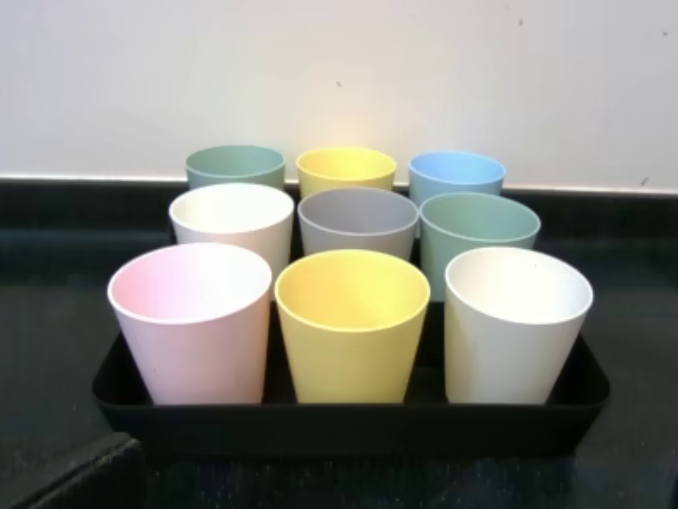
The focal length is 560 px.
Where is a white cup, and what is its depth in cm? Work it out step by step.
Position in the image: (518, 299)
Opposite edges: (516, 401), (519, 248)
Size in the image = sqrt((519 - 516)^2 + (401 - 248)^2) = 153 px
Real size: about 8.5 cm
Depth = focal length * real size / size in the image = 560 * 8.5 / 153 = 31.1 cm
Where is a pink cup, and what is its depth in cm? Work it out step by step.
Position in the image: (188, 292)
Opposite edges: (189, 245), (189, 403)
Size in the image = 403 - 245 = 158 px
Real size: about 8.3 cm
Depth = focal length * real size / size in the image = 560 * 8.3 / 158 = 29.4 cm
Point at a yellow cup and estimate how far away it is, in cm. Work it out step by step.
Position in the image: (350, 292)
Opposite edges: (352, 250), (352, 402)
Size in the image = 402 - 250 = 152 px
Real size: about 8.0 cm
Depth = focal length * real size / size in the image = 560 * 8.0 / 152 = 29.5 cm
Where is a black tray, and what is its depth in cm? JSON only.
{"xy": [279, 427], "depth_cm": 27.1}
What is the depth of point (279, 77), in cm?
44.0
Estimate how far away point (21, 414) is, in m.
0.309
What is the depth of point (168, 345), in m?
0.244
